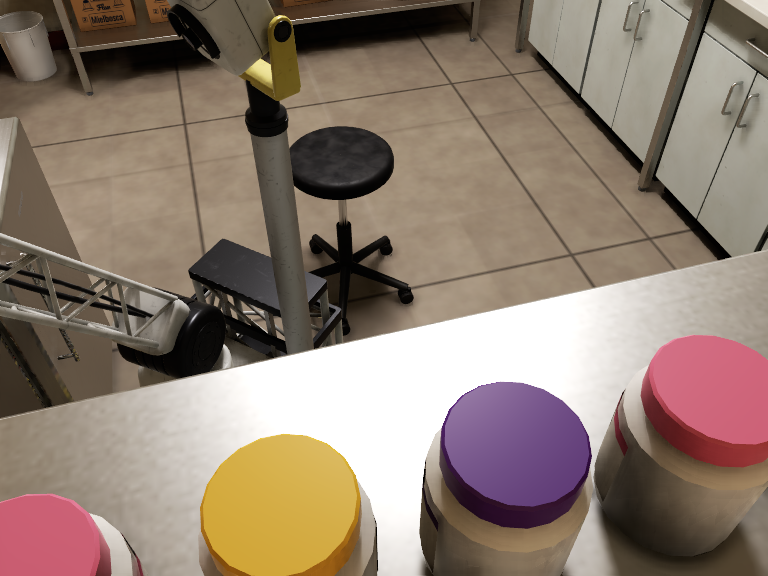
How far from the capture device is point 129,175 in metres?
2.929

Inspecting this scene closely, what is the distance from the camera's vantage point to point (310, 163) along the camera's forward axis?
79.74 inches

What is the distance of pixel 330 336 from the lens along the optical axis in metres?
1.580

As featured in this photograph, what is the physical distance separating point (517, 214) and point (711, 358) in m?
2.563

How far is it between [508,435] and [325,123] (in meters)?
3.125

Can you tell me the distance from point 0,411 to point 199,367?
2.212 ft

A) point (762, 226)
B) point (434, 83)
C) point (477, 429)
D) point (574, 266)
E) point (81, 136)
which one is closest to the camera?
point (477, 429)

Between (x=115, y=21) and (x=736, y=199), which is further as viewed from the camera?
(x=115, y=21)

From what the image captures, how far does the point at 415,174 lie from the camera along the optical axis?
2.921 meters

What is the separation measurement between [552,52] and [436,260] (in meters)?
1.466

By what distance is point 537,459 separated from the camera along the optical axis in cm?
19.7

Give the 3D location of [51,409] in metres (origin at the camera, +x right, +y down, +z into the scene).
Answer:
(-0.143, 0.052, 0.294)

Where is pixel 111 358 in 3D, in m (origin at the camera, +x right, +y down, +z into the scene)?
(-0.855, 0.221, 2.154)

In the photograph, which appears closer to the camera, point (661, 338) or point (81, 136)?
point (661, 338)

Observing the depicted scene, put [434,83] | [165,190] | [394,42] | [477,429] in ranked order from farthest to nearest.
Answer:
1. [394,42]
2. [434,83]
3. [165,190]
4. [477,429]

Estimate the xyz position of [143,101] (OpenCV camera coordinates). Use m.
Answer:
(-1.175, -0.911, 3.353)

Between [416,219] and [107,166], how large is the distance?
4.516ft

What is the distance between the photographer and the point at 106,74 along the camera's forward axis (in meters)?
3.543

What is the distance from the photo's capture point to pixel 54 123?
10.562 feet

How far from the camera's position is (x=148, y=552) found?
250 mm

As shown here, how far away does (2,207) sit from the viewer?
1.440m

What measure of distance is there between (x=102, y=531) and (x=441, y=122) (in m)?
3.141
